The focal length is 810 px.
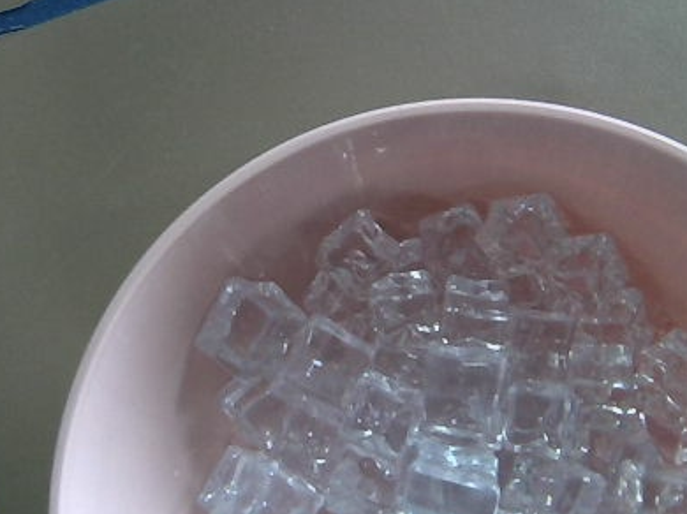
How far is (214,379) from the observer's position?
0.254 metres

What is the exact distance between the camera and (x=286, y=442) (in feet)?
0.824

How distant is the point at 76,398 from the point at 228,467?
0.075m

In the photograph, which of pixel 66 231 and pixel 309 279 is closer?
pixel 309 279

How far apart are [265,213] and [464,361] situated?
0.073 meters

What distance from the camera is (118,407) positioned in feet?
0.713

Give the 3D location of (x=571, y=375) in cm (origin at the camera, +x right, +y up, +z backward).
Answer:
(6.6, -3.4, -24.4)

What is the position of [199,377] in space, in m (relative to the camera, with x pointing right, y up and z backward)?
(-0.044, -0.037, -0.253)

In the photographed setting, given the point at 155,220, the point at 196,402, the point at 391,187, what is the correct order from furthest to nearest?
the point at 155,220 → the point at 196,402 → the point at 391,187

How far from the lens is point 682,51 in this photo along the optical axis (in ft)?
0.928

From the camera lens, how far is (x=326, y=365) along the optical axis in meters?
0.251

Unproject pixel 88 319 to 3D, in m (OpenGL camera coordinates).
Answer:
(-0.095, -0.023, -0.301)

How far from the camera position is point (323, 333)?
0.252 meters

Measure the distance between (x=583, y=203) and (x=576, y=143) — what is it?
0.036 m

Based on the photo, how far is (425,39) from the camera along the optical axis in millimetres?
289

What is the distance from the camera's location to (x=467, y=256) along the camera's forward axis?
0.830 feet

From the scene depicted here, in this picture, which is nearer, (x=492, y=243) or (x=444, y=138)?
(x=444, y=138)

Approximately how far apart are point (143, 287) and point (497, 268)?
10.9 centimetres

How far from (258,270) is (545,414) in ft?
0.306

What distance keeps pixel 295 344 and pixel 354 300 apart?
0.023m

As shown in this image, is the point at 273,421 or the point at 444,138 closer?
the point at 444,138

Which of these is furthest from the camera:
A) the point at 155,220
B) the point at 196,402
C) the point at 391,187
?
the point at 155,220

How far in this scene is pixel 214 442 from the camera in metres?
0.263
